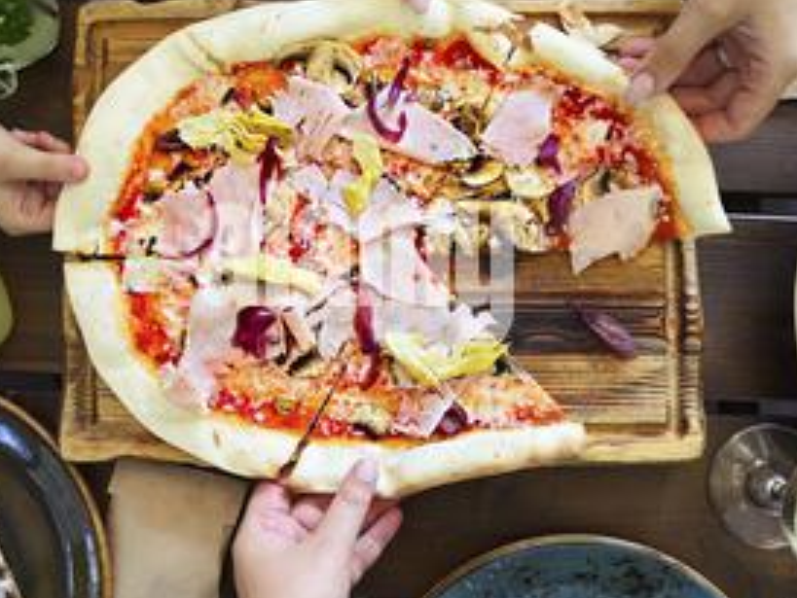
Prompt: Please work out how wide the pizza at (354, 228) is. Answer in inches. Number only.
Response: 13.8

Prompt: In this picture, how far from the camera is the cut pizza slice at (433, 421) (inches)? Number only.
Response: 35.2

